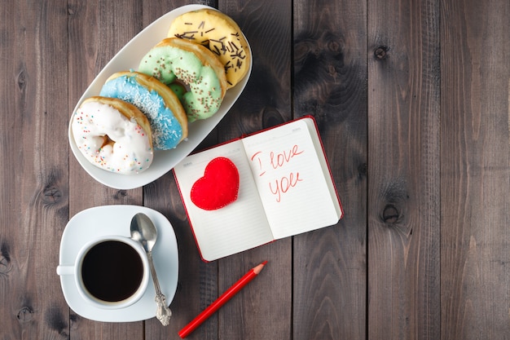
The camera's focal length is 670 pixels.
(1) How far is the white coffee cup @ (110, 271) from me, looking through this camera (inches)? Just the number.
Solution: 31.5
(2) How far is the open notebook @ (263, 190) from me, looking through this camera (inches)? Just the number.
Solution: 33.5
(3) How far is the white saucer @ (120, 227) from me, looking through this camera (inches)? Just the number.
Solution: 32.6
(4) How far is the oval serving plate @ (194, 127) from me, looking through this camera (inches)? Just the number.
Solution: 32.6
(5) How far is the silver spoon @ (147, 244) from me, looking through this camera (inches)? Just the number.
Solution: 32.1
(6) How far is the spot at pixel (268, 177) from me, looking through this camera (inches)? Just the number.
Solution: 33.4
